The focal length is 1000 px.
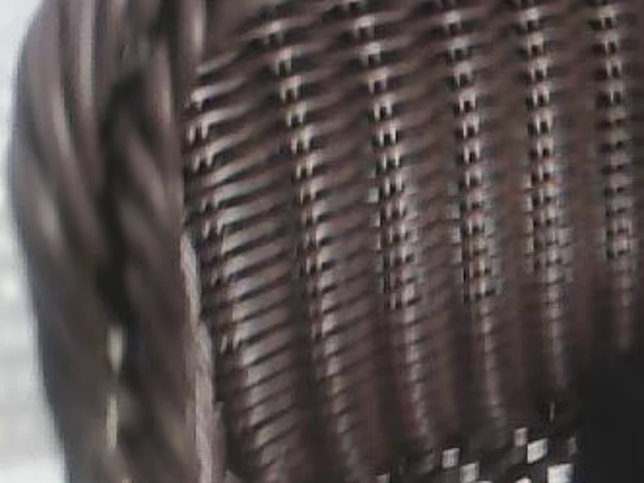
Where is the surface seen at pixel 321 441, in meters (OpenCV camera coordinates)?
(0.000, 0.049, 0.251)

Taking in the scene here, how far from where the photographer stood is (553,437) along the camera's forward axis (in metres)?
0.275

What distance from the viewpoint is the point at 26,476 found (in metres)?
0.234

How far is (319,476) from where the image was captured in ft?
0.834

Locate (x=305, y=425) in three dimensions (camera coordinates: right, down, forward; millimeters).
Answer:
(-4, 45, 248)

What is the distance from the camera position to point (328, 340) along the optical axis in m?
0.245

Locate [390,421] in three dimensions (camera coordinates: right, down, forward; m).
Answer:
(0.017, 0.046, 0.259)

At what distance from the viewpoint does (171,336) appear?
142mm

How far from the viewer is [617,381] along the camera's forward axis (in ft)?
0.382

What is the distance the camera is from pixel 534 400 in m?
0.279

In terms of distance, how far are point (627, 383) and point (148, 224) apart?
0.064 meters

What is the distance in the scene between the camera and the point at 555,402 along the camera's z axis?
281 mm

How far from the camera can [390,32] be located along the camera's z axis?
0.743 ft
